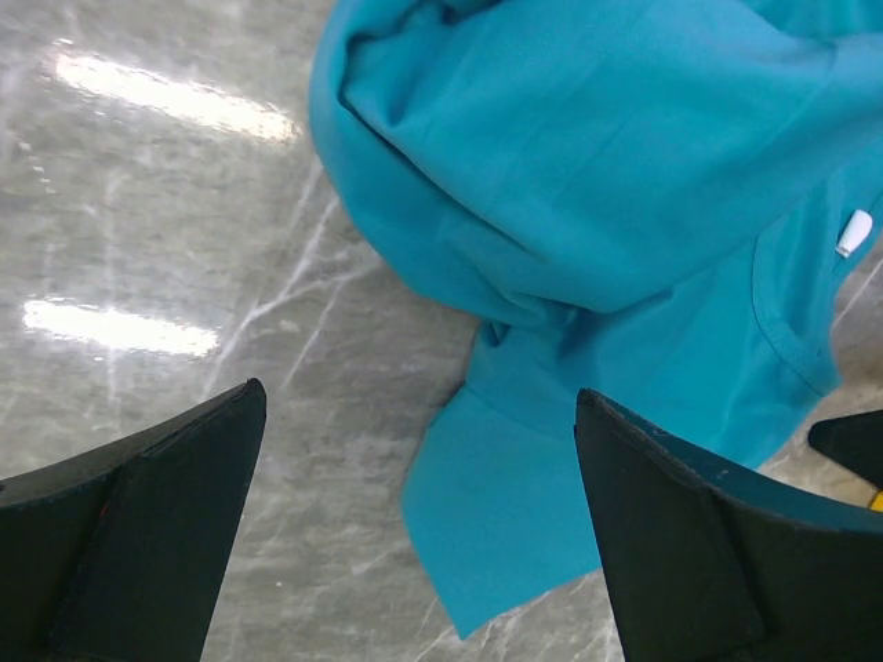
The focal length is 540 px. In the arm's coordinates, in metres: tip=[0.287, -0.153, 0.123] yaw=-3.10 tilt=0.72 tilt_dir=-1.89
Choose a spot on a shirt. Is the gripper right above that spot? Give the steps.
Shirt: at (607, 166)
Where the gripper would land: (358, 323)
Error right in the picture ≈ 0.086 m
Error up in the picture ≈ 0.068 m
Picture right, in the arm's axes = (cos(yaw), sin(yaw)) = (cos(-3.10), sin(-3.10)) = (-0.999, -0.042)
Picture up, in the arm's axes = (-sin(yaw), cos(yaw)) = (0.042, -0.999)
Move = error right × picture right + error up × picture up = 0.086 × (-0.999, -0.042) + 0.068 × (0.042, -0.999) = (-0.083, -0.072) m
Target = tip + move = (0.287, -0.153) + (-0.083, -0.072) = (0.204, -0.225) m
Length of the move = √((-0.083)² + (-0.072)²) = 0.110 m
Lined up (within 0.02 m)? 0.110 ≥ 0.02, so no
